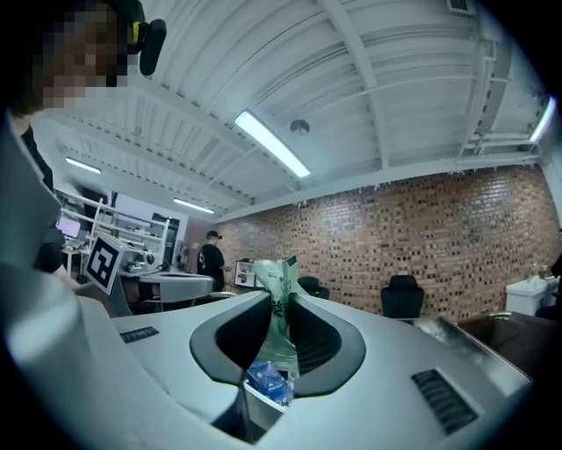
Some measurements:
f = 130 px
<question>Which lies at a shorter distance from the camera: pixel (324, 199) or pixel (327, 134)?</question>
<answer>pixel (327, 134)</answer>
<question>Say the depth of pixel (390, 185). Give it in cm. A rough figure will do. Just the number.</question>
<answer>212</answer>
<question>Find the distance between pixel (305, 105) and pixel (289, 216). Give it in cm. A rough figure will do. Just the number.</question>
<answer>265</answer>
<question>How far back from the lens is pixel (305, 105) in cm? A rough figure will do. Just the number.</question>
<answer>166</answer>
<question>Compared with pixel (380, 284), is pixel (289, 216) closer to the camera? Answer yes or no.</question>
<answer>no</answer>
